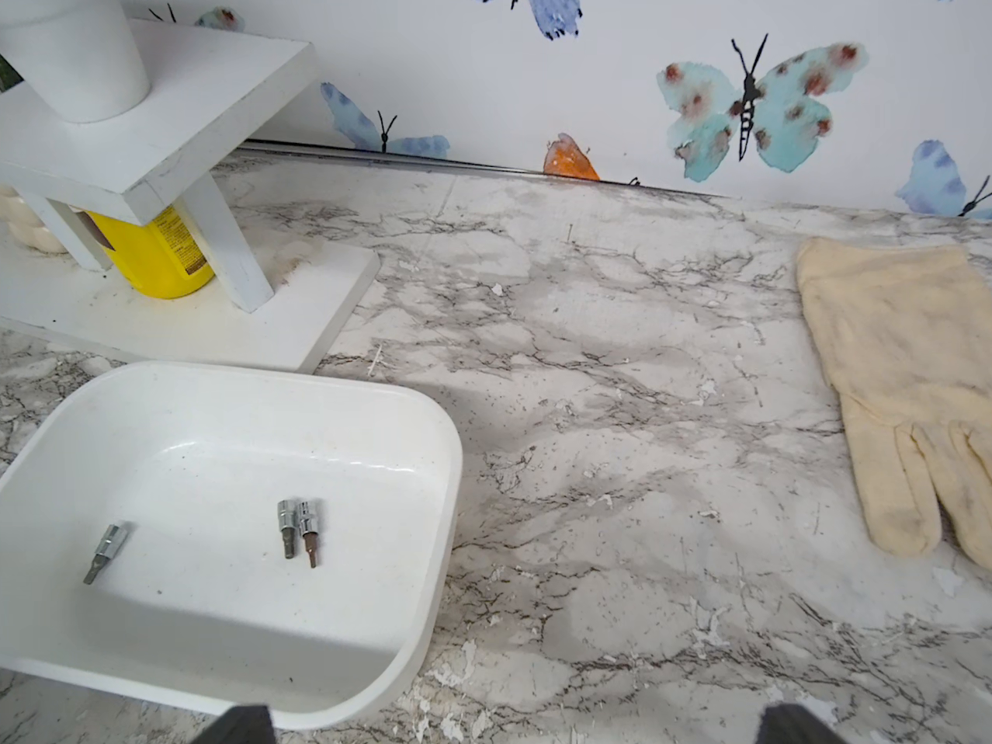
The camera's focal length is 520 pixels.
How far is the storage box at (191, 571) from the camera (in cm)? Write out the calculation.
Real span: about 17.2 cm
Endpoints: (165, 705), (232, 367)
Span in pixels = sqrt((232 - 165)^2 + (705 - 367)^2) = 345 px
Distance = focal length * real span / span in pixels = 520 * 17.2 / 345 = 25.9 cm
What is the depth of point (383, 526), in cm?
31.7
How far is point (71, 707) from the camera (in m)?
0.278
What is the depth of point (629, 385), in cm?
36.6
